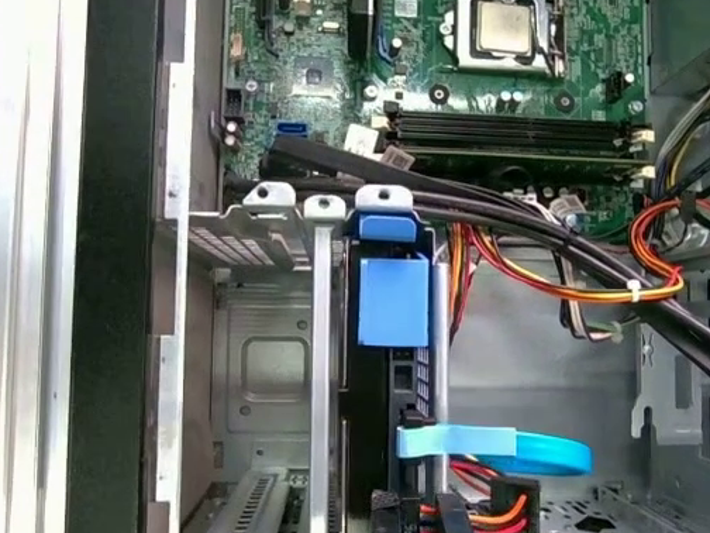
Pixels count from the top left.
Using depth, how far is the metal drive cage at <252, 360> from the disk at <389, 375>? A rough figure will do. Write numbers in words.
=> One hundred sixty-one millimetres.
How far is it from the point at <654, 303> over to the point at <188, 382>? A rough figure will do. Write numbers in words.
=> Two hundred eight millimetres.
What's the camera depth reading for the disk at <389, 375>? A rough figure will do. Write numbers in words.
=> One hundred sixty-nine millimetres.
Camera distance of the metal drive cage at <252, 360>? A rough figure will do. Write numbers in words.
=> Three hundred fourteen millimetres.
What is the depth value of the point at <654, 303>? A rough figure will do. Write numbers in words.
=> Two hundred thirty-one millimetres.
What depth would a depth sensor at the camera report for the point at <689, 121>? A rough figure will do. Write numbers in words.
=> Three hundred twelve millimetres.
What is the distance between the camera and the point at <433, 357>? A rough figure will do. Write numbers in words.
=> One hundred seventy-five millimetres.
